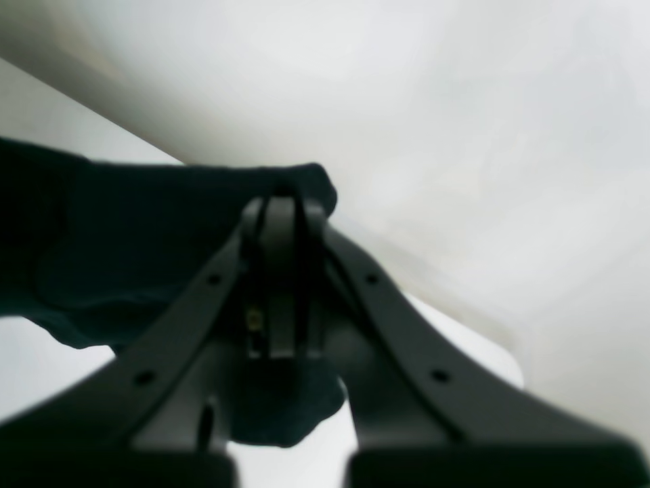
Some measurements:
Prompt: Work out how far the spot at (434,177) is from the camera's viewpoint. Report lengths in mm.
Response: I'd estimate 586 mm.

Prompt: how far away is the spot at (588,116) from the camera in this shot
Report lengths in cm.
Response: Its depth is about 46.3 cm.

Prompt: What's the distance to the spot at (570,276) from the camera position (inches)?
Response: Depth: 25.3 in.

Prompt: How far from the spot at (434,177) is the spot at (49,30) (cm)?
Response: Best guess: 71.3 cm.

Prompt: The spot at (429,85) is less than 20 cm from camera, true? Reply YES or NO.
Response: NO.

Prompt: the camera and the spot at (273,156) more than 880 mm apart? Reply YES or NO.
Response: NO.

